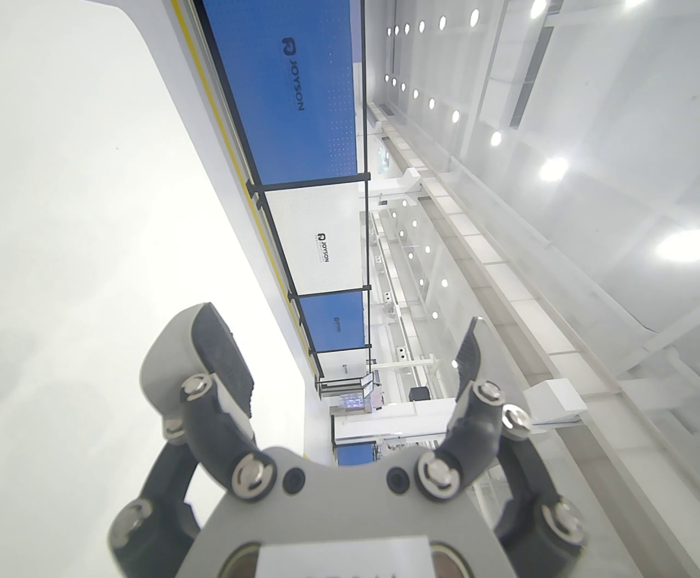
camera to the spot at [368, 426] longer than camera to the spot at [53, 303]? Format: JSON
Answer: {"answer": true}
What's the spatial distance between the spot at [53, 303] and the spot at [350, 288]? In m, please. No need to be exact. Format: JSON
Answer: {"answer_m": 2.1}
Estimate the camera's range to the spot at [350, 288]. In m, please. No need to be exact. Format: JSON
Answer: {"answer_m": 2.2}
